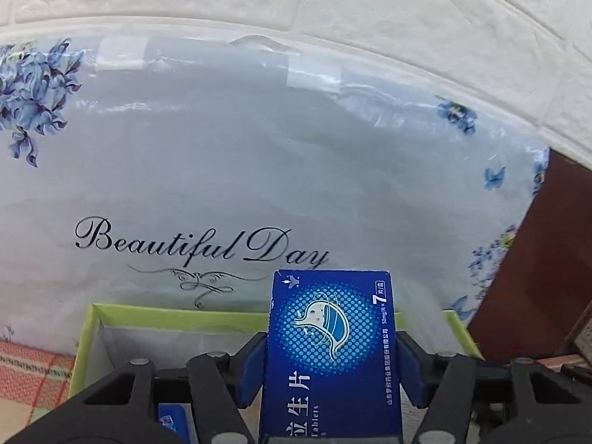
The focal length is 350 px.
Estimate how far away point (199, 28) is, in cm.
15.5
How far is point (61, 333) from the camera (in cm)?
22.9
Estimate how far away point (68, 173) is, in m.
0.16
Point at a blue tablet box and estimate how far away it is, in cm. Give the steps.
Pixel: (330, 376)
Opposite edges: (266, 354), (396, 354)
Size in pixels = 396 - 266 = 130 px
Physical size ≈ 5.1 cm
Distance from the camera = focal length * physical size / size in pixels = 350 * 5.1 / 130 = 13.7 cm
